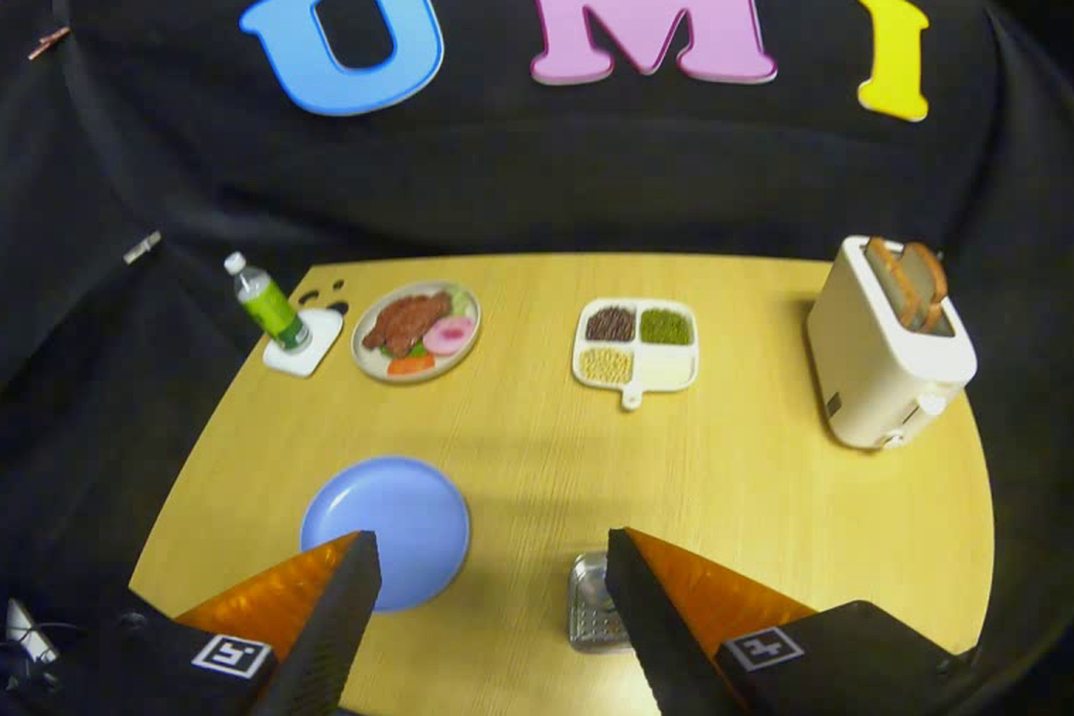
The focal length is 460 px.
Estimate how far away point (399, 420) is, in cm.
58.7
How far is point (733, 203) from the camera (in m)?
0.616
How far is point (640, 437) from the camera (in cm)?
49.8
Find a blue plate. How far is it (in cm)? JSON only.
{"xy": [399, 514], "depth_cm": 48.1}
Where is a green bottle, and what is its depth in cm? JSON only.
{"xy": [268, 302], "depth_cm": 64.1}
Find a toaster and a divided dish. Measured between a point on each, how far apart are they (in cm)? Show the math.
Toaster: pixel (887, 347), depth ≈ 30.8 cm
Divided dish: pixel (637, 347), depth ≈ 56.6 cm
Gap across the image ≈ 17.6 cm
Depth gap = 56.6 - 30.8 = 25.8 cm
Total distance = √(gap across the image² + depth gap²) = √(17.6² + 25.8²) = 31.2 cm
